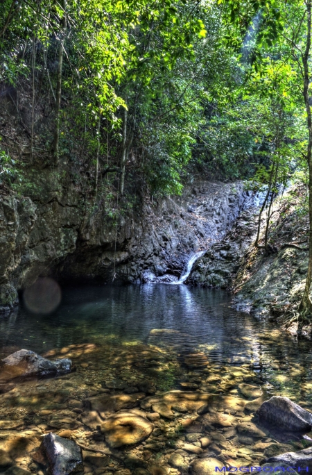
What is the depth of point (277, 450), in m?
2.67
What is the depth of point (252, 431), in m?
2.97
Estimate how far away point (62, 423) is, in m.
3.09
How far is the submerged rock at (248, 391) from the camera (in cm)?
382.5
